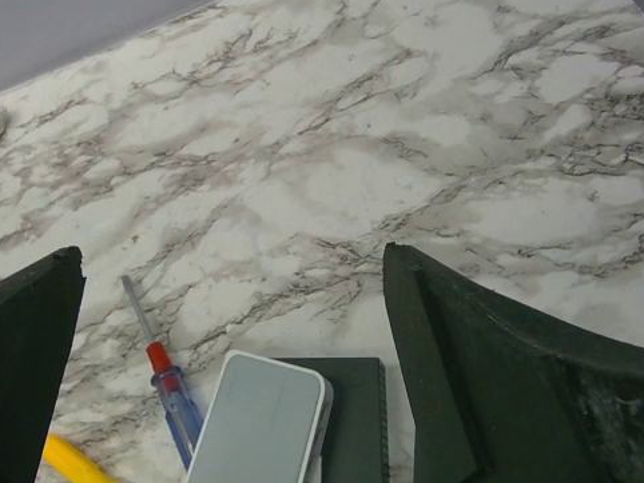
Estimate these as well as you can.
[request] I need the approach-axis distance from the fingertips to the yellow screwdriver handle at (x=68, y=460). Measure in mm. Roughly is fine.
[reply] 13 mm.
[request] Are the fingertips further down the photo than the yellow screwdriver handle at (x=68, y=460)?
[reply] No.
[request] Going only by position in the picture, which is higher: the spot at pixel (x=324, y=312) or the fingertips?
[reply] The fingertips.
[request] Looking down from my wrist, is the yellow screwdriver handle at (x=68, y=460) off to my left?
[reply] Yes.
